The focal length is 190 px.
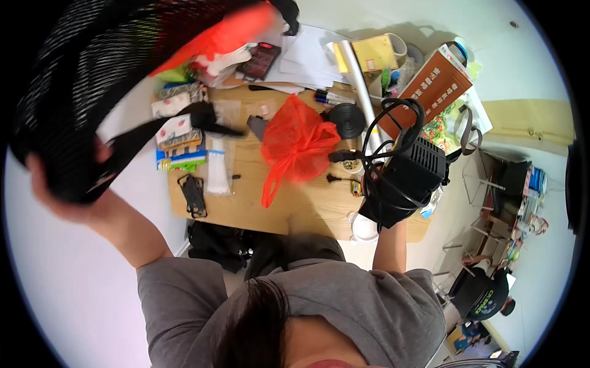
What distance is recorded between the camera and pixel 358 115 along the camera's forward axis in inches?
20.59

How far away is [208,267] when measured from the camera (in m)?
0.35

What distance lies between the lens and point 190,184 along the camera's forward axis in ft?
2.12

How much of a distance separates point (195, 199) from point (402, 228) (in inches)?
26.97

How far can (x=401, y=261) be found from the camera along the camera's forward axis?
36.3cm

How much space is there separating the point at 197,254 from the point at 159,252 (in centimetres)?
66.0

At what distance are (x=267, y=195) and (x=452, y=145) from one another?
59.5 cm

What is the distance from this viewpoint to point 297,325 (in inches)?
8.07

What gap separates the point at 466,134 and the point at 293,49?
589 mm

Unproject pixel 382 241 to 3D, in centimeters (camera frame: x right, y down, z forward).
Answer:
(20.9, 12.1, 38.7)

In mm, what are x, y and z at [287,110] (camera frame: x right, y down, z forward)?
(-12, -244, 543)

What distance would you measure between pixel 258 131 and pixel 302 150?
0.552ft

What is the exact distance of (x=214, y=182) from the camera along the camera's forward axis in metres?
0.64

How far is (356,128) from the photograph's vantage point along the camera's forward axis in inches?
21.26

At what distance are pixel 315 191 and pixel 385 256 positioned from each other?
0.33 metres

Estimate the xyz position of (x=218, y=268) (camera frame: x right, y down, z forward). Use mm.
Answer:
(-166, 181, 379)

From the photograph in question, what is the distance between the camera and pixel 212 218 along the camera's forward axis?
680 millimetres

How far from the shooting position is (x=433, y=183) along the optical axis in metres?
0.18
